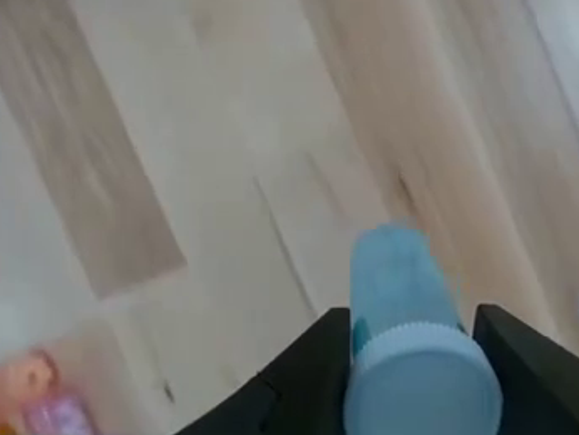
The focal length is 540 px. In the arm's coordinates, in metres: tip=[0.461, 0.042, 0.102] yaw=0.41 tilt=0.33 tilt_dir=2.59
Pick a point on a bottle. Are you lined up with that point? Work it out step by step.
Bottle: at (422, 409)
Going straight down, the gripper lands at: (405, 331)
Error right in the image ≈ 0.006 m
Error up in the image ≈ -0.005 m
Image right, in the arm's axes = (cos(yaw), sin(yaw)) = (cos(0.41), sin(0.41)) = (0.917, 0.399)
Image up, in the arm's axes = (-sin(yaw), cos(yaw)) = (-0.399, 0.917)
Move = error right · image right + error up · image up = 0.006 · (0.917, 0.399) + (-0.005) · (-0.399, 0.917) = (0.007, -0.002) m
New position = tip + move = (0.461, 0.042) + (0.007, -0.002) = (0.468, 0.040) m
Length of the move = √(0.007² + (-0.002)²) = 0.007 m
Lined up (within 0.02 m)? 0.007 < 0.02, so yes
